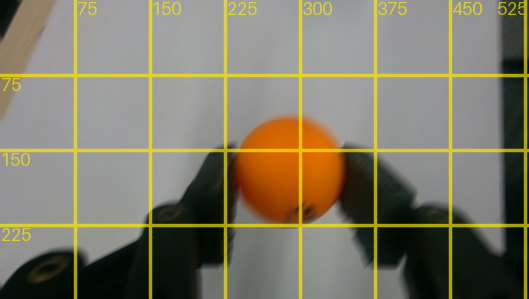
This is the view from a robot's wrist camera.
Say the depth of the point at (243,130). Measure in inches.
Around 10.1 inches.

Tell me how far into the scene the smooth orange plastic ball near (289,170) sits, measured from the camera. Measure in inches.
Depth: 2.9 inches.

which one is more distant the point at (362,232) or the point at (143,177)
The point at (143,177) is farther.

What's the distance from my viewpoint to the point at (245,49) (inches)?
11.1 inches, roughly.

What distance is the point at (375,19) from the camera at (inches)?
The camera is 10.3 inches from the point at (375,19).

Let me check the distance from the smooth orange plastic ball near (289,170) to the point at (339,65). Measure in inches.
Around 8.3 inches.

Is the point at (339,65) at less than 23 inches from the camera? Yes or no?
Yes

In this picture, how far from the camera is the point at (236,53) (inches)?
The depth is 11.1 inches.

